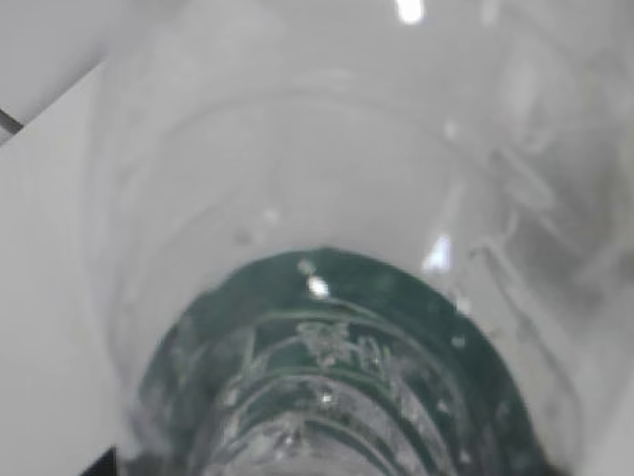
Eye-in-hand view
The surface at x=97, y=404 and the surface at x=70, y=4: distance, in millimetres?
214 mm
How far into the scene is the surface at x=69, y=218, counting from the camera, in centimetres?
35.3 cm
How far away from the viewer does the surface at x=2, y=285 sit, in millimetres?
349 mm
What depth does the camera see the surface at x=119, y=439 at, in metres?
0.290 m
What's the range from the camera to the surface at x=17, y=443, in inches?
12.1 in
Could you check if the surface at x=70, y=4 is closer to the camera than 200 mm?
No
